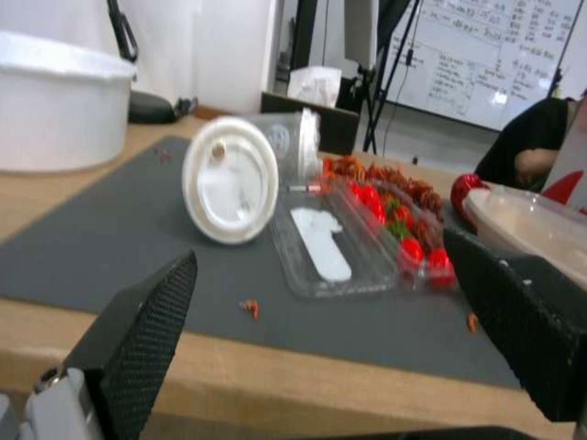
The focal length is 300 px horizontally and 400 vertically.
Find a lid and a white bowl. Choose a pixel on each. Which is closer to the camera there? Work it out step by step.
Lid: pixel (229, 178), depth: about 27.2 cm
White bowl: pixel (64, 92), depth: about 30.9 cm
Depths: 27.2 < 30.9
Answer: lid
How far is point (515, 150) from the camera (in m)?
1.61
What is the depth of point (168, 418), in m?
0.17
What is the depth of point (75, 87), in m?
0.31
